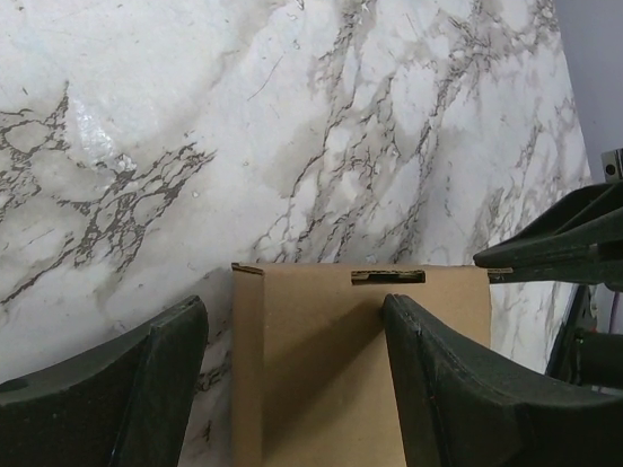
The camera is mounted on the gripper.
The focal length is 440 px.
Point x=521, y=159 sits 44.0 cm from the camera.
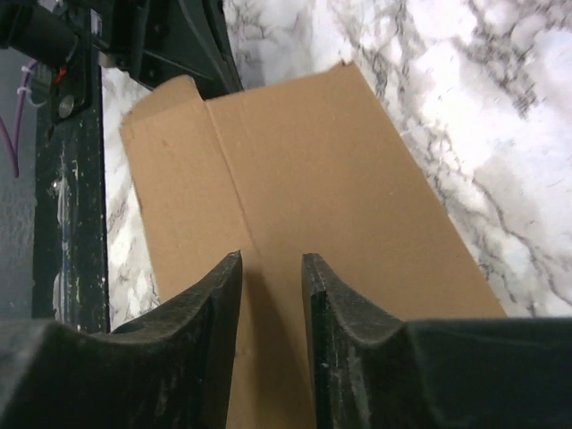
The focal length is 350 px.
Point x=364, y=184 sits 17.8 cm from the camera.
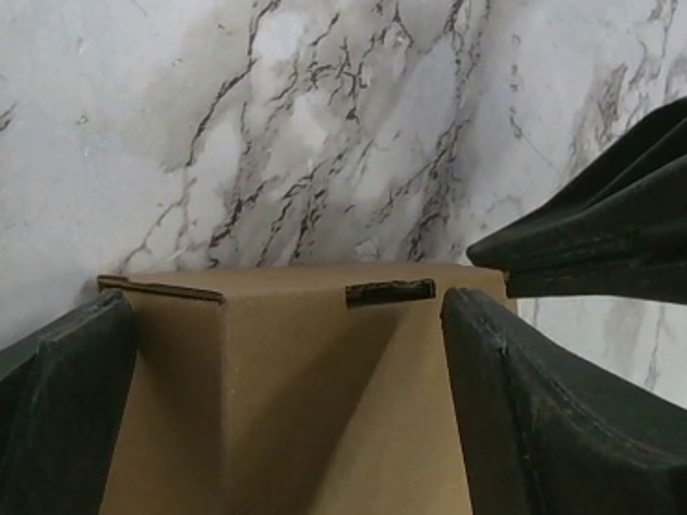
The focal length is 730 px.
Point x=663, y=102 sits 39.4 cm from the camera.
